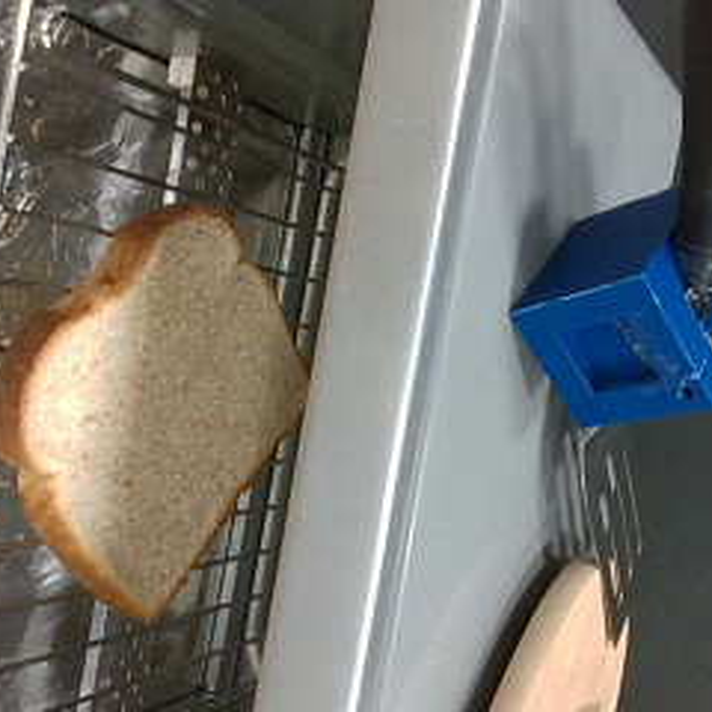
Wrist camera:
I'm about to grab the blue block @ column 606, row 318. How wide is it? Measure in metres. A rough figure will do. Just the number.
0.04
